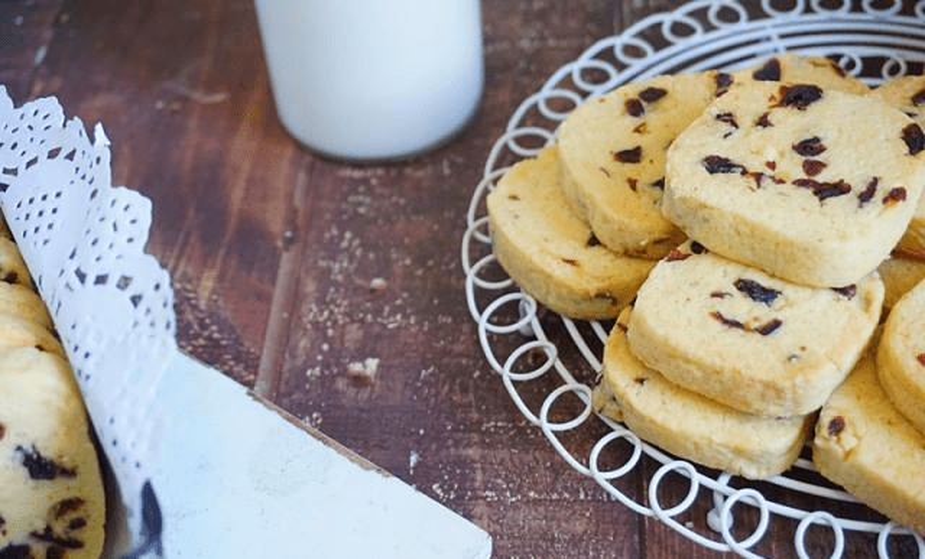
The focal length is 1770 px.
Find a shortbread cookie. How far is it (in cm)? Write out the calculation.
Location: (750, 331)
Edge pixels: (632, 314), (863, 345)
Span in pixels = √((863 - 632)² + (345 - 314)²) = 233 px
Real span ≈ 4.7 cm
Distance from the camera = focal length × real span / span in pixels = 1770 × 4.7 / 233 = 35.7 cm
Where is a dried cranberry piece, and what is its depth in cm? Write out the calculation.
Location: (824, 188)
Edge pixels: (794, 184), (850, 191)
Span in pixels = √((850 - 794)² + (191 - 184)²) = 56 px
Real span ≈ 1.2 cm
Distance from the camera = focal length × real span / span in pixels = 1770 × 1.2 / 56 = 37.9 cm
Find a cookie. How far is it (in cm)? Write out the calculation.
Location: (798, 179)
Edge pixels: (668, 174), (919, 185)
Span in pixels = √((919 - 668)² + (185 - 174)²) = 251 px
Real span ≈ 5.2 cm
Distance from the camera = focal length × real span / span in pixels = 1770 × 5.2 / 251 = 36.7 cm
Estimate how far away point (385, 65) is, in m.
0.43
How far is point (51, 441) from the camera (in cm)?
31.4
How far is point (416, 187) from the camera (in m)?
0.45
